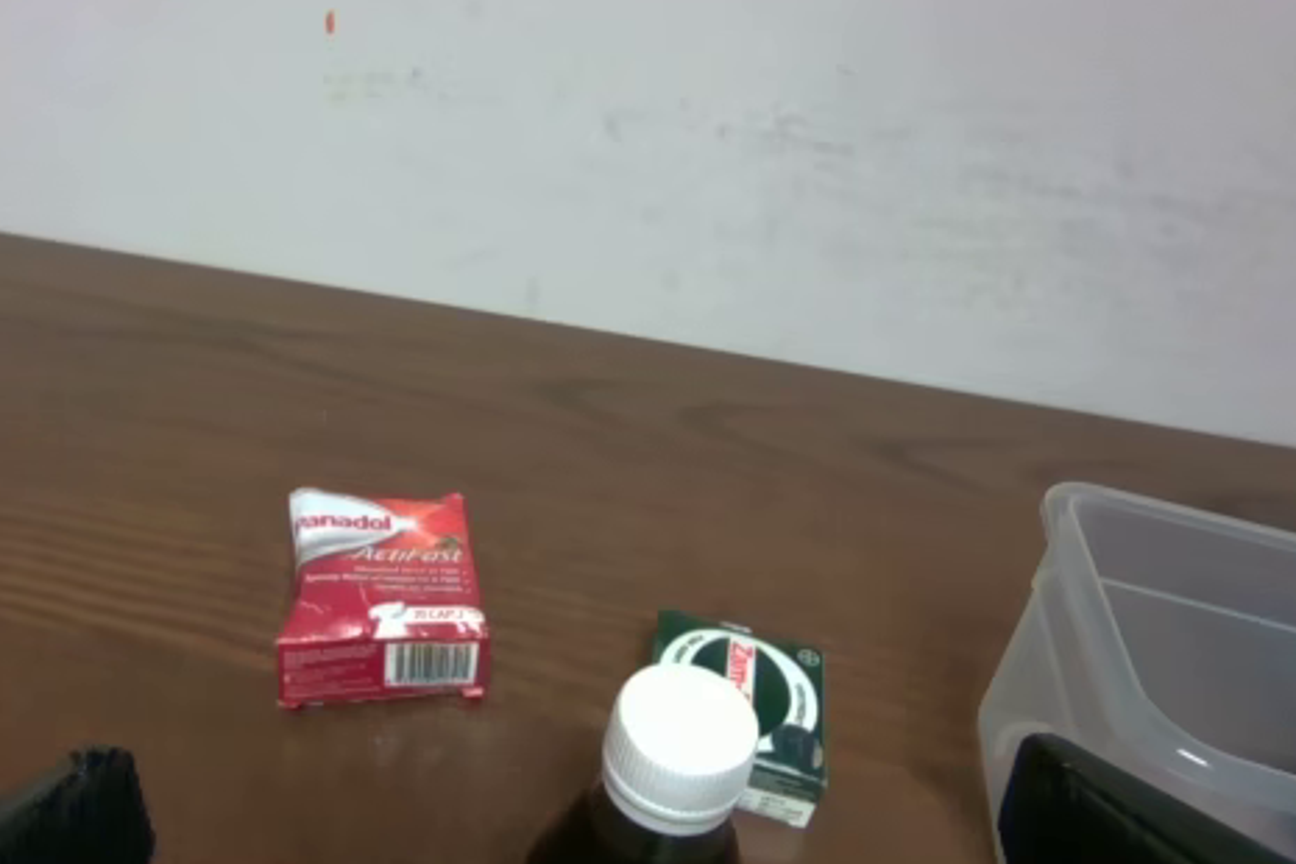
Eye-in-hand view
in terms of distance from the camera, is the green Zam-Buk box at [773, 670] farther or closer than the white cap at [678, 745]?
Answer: farther
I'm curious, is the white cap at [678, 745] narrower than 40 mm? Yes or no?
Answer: yes
